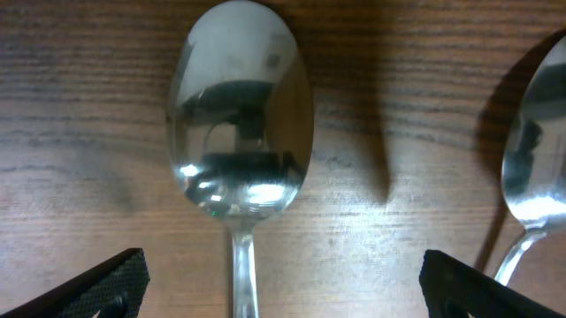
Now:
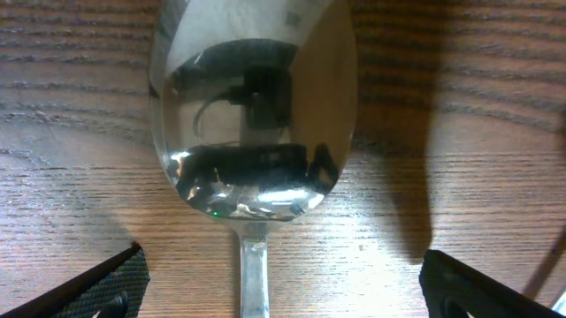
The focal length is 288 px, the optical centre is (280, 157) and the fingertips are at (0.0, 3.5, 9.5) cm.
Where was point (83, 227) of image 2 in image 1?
[107, 226]
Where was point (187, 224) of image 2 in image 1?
[190, 224]
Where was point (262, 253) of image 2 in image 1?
[250, 244]
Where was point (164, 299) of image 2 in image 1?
[171, 288]
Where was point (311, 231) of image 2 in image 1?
[290, 228]
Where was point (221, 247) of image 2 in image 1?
[217, 243]
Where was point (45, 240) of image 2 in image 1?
[76, 237]
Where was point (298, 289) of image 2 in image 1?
[281, 278]
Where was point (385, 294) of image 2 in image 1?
[354, 282]
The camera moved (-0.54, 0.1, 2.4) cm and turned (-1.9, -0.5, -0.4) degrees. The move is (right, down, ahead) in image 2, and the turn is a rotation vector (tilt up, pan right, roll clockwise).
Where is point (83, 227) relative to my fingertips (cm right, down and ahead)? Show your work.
In image 1: (107, 226)
Lens distortion: small
Without the rotation = (107, 226) rotated by (1.9, 0.5, 0.4) degrees = (111, 214)
Disparity in x = 111 - 83 = 28 px
Pixels from centre = 111 - 280 = -169 px
Depth = (focal length * move right - pixels from centre * move ahead) / disparity = (288 * (-0.54) - (-169) * 2.4) / 28 = (-155.52 - (-405.6)) / 28 = 250.08 / 28 = 8.9 cm
Right of the camera = (x - centre x) * depth / focal length = (83 - 280) * 8.9 / 288 = -6.1 cm
Down from the camera = (y - centre y) * depth / focal length = (227 - 157) * 8.9 / 288 = 2.2 cm
From the fingertips = (right, down, depth) - fingertips = (-6.1, 2.2, 8.9) - (0.0, 3.5, 9.5) = (-6.1, -1.3, -0.6) cm
Between the fingers? no
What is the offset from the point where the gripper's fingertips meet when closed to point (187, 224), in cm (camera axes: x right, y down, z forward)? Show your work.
In image 1: (190, 224)
Lens distortion: small
Without the rotation = (190, 224) rotated by (1.9, 0.5, 0.4) degrees = (193, 213)
Disparity in y = 213 - 224 = -11 px
Pixels from centre = 213 - 157 = 56 px
Depth = (focal length * move down - pixels from centre * move ahead) / disparity = (288 * 0.1 - 56 * 2.4) / (-11) = (28.8 - 134.4) / (-11) = -105.6 / (-11) = 9.6 cm
Right of the camera = (x - centre x) * depth / focal length = (187 - 280) * 9.6 / 288 = -3.1 cm
Down from the camera = (y - centre y) * depth / focal length = (224 - 157) * 9.6 / 288 = 2.2 cm
From the fingertips = (right, down, depth) - fingertips = (-3.1, 2.2, 9.6) - (0.0, 3.5, 9.5) = (-3.1, -1.3, 0.1) cm
Between the fingers? maybe
